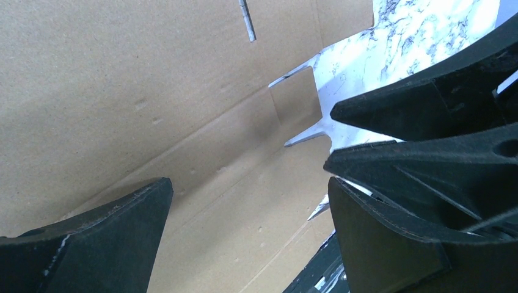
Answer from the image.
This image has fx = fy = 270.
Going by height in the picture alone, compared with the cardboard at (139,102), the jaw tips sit lower.
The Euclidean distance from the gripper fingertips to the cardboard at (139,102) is 7.1 centimetres.
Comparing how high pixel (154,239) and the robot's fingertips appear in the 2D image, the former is lower.
